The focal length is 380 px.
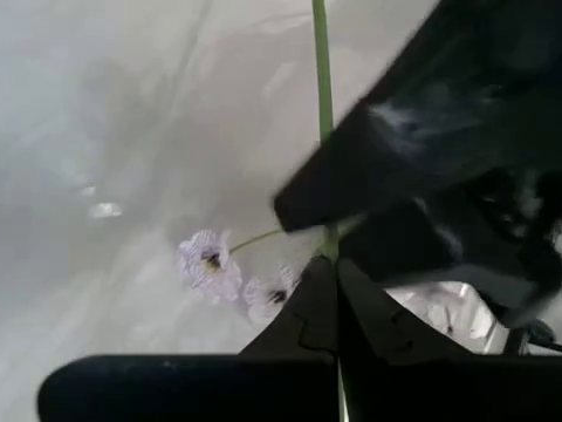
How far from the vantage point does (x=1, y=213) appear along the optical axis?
123mm

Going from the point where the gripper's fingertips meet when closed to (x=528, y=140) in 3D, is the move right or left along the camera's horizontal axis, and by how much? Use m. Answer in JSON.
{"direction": "right", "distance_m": 0.040}

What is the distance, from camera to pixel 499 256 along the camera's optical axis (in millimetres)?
129

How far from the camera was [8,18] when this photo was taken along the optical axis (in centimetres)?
12.1

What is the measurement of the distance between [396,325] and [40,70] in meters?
0.14

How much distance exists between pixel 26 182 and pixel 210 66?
8.6 cm

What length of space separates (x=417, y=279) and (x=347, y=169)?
0.06 metres

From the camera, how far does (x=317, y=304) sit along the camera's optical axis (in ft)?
0.25

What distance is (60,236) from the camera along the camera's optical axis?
0.13m

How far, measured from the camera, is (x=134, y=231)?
0.495 ft

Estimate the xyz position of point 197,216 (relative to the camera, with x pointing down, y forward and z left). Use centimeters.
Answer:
(0.2, 16.9, 3.7)

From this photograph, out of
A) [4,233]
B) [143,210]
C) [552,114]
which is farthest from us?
[143,210]

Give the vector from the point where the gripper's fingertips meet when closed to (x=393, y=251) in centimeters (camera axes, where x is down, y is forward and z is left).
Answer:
(-0.4, 2.7, -2.5)

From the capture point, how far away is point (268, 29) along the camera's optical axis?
18.8 cm

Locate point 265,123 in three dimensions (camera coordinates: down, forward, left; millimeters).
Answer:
(-44, 190, 8)

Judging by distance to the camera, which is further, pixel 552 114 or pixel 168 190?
pixel 168 190

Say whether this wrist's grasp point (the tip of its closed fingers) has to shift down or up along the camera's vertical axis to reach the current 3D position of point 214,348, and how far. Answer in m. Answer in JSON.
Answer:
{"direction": "down", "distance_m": 0.045}

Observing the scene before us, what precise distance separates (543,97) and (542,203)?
6.0 centimetres

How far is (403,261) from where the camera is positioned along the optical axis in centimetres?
13.4

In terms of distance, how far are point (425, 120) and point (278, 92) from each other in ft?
0.38

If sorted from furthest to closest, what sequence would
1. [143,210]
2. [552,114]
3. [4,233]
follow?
[143,210] → [4,233] → [552,114]

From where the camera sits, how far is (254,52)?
18.3 centimetres

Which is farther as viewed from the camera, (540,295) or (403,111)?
(540,295)

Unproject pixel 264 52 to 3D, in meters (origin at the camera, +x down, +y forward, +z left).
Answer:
(-0.078, 0.187, 0.008)

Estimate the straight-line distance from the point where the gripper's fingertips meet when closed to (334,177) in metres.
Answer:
0.03

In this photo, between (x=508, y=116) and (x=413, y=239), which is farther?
(x=413, y=239)
